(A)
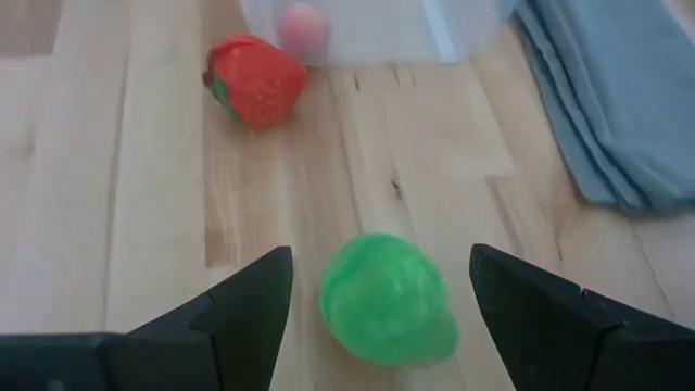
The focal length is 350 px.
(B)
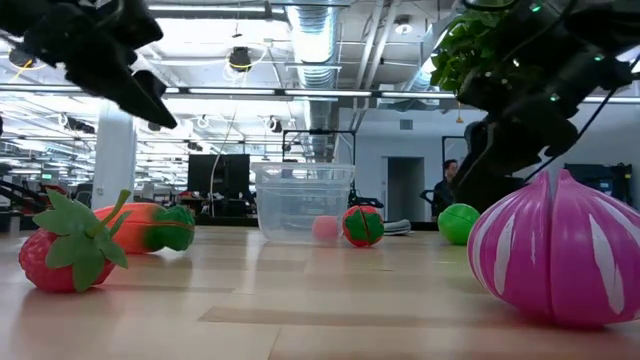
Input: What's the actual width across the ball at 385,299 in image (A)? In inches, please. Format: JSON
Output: {"result_in": 2.0}
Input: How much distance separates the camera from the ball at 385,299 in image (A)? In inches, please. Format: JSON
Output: {"result_in": 5.1}
